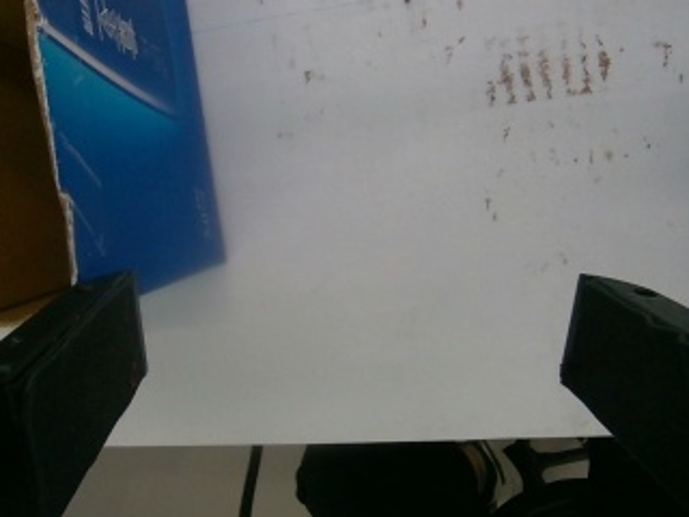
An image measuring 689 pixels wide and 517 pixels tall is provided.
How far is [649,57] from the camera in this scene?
29.5cm

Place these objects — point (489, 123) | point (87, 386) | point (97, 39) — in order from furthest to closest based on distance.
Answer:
point (489, 123)
point (97, 39)
point (87, 386)

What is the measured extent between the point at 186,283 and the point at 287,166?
0.368 ft

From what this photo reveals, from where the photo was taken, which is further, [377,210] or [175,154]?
[377,210]

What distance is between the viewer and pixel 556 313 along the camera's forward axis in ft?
1.048

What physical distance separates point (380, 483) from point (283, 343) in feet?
0.605

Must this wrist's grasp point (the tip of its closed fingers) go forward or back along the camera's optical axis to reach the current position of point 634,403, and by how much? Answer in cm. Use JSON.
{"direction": "back", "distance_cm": 3.4}

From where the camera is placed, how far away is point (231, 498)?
1.110 m

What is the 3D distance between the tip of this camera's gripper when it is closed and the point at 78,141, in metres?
0.129

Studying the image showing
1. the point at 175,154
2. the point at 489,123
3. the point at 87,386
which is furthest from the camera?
the point at 489,123

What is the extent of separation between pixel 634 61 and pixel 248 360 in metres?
0.315

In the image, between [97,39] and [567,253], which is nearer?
[97,39]

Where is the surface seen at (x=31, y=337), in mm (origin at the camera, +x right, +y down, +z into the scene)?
(-47, 12, 66)

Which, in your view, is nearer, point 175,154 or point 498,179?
point 175,154

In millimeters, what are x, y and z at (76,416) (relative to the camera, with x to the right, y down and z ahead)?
(-41, 24, 68)

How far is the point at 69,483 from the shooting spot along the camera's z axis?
2.62 inches

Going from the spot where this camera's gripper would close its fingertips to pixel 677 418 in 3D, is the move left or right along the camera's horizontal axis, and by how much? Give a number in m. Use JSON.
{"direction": "right", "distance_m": 0.048}

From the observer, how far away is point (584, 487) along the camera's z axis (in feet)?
1.770

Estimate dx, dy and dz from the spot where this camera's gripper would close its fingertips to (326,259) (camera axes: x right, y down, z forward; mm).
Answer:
(-13, -7, 211)

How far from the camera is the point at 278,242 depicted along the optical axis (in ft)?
1.065

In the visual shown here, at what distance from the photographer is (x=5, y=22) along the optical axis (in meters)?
0.233

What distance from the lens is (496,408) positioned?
331 mm

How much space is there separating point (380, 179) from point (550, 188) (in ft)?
0.352

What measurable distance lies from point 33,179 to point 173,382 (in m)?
0.173

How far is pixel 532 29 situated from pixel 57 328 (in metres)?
0.317

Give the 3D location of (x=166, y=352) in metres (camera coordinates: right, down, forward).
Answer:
(-0.135, 0.071, 0.342)

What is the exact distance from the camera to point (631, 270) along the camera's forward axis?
312 millimetres
